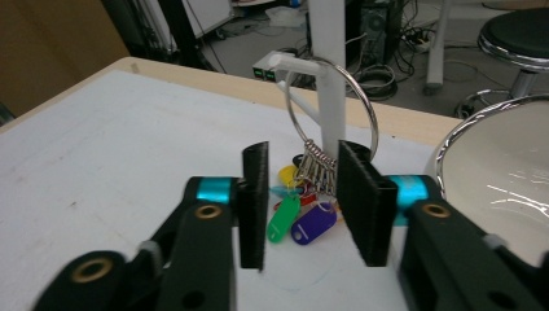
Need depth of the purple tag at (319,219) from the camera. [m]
Its depth is about 0.239 m.
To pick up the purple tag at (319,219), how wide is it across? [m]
Something like 0.020 m.
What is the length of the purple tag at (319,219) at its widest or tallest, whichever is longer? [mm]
It's 44 mm long.
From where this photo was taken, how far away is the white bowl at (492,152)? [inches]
It's roughly 7.4 in from the lens.
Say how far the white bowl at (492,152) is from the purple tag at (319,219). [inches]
Straight line: 5.2 in.
